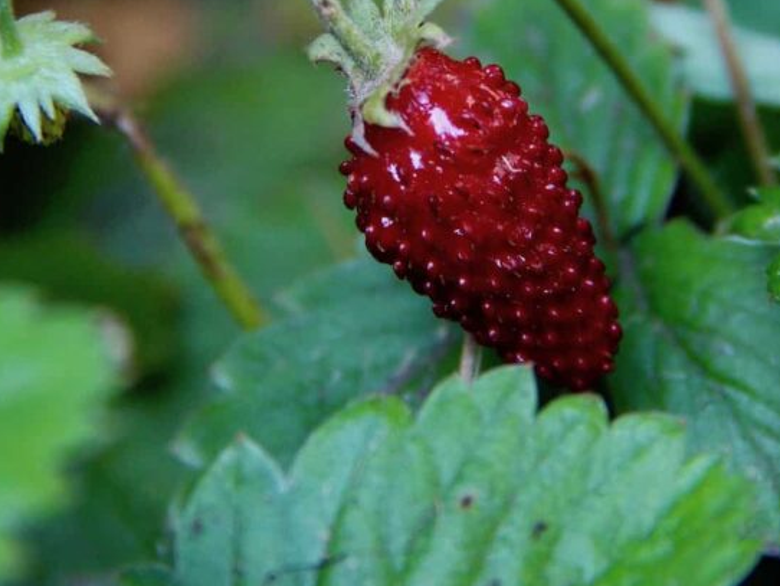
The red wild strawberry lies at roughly 11.0 cm from the camera.
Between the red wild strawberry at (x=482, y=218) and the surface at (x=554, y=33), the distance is 2.9 cm.
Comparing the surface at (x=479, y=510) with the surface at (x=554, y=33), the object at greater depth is the surface at (x=554, y=33).
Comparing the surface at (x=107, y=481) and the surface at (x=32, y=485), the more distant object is the surface at (x=107, y=481).
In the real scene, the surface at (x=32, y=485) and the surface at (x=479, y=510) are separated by 2.5 cm, point to point.
